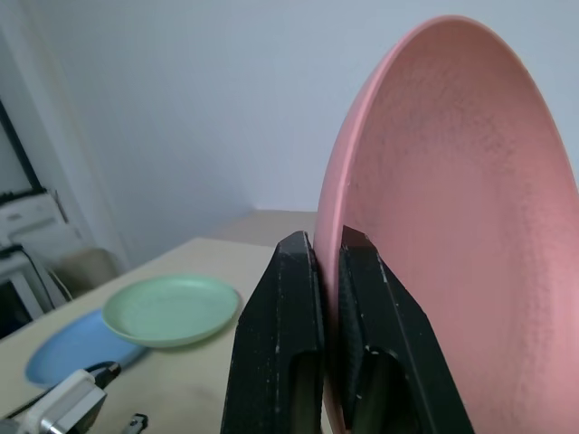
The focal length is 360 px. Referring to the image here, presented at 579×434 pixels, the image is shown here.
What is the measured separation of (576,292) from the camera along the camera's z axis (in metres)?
0.178

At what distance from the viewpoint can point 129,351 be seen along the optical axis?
1.604 feet

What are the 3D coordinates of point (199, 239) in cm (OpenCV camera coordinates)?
(-21.5, 5.7, 90.3)

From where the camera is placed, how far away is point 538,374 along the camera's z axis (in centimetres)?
16.2

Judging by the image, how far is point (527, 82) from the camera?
16.3 centimetres

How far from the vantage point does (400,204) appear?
0.418ft

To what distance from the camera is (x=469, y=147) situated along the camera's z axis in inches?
6.29

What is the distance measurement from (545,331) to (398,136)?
0.426 ft

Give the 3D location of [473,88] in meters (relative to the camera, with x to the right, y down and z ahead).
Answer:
(0.080, -0.055, 0.150)

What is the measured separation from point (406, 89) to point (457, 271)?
78mm

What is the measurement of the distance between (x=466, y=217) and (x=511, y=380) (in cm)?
7.5

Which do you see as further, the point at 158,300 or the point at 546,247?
the point at 158,300

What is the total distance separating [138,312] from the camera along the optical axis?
1.882 ft

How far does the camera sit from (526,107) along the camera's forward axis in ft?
0.556

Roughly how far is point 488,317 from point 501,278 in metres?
0.023

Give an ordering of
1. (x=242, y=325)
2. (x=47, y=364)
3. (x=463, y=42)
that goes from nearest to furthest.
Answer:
1. (x=242, y=325)
2. (x=463, y=42)
3. (x=47, y=364)

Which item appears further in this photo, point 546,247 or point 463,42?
point 546,247

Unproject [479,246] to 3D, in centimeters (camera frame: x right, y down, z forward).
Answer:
(8.9, 1.4, 16.2)

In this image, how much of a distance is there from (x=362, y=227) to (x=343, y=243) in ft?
0.125

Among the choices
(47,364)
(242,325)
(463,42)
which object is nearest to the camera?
(242,325)

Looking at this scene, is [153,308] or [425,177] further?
[153,308]

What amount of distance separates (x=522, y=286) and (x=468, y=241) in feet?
0.161

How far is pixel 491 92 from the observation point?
158 mm
